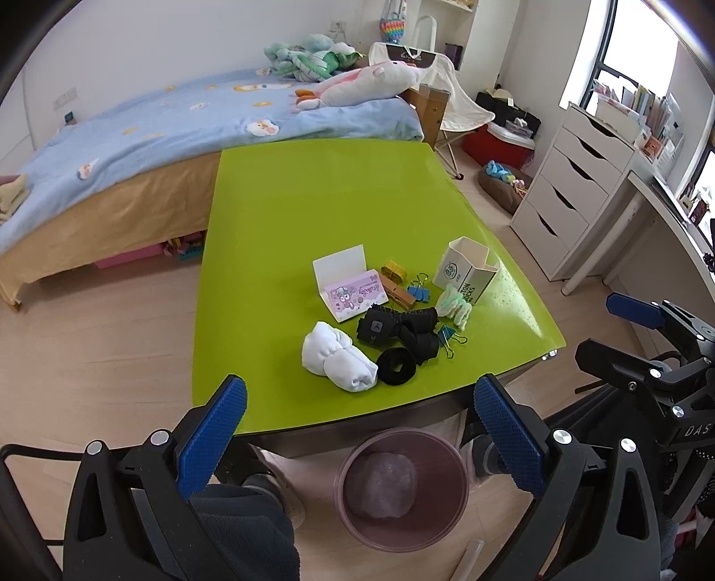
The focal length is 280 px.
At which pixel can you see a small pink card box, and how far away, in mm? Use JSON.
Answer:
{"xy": [350, 291], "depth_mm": 294}

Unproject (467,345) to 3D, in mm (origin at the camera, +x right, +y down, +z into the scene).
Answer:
(120, 48, 292)

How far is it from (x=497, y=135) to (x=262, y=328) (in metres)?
1.702

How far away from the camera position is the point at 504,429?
0.080 metres

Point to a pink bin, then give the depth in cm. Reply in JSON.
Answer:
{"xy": [402, 487], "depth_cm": 47.8}

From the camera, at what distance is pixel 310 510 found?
17.99 inches

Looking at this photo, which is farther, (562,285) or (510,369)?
(562,285)

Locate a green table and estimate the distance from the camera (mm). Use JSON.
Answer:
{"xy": [321, 201], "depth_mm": 411}

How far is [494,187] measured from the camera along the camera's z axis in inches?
48.83

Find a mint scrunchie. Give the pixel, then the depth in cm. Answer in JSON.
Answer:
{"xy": [453, 305], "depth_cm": 28.7}

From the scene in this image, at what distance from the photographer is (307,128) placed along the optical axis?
0.543m

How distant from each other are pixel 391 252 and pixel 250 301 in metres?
0.191

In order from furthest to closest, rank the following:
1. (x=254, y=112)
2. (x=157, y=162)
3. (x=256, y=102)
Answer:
(x=256, y=102), (x=254, y=112), (x=157, y=162)

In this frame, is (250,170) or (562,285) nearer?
(250,170)

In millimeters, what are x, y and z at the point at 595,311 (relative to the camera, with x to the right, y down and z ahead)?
(1078, 39, 923)

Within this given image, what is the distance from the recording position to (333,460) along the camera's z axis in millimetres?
531

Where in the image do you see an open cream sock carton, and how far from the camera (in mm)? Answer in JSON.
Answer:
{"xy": [467, 275], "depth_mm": 285}

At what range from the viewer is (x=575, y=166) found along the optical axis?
2.295 ft

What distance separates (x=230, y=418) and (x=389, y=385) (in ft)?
0.606

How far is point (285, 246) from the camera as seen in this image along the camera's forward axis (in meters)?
0.345

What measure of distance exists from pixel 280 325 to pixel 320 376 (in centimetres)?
7.0

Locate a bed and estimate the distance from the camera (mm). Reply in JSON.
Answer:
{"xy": [178, 130], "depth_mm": 496}

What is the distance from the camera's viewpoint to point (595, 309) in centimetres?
92.9
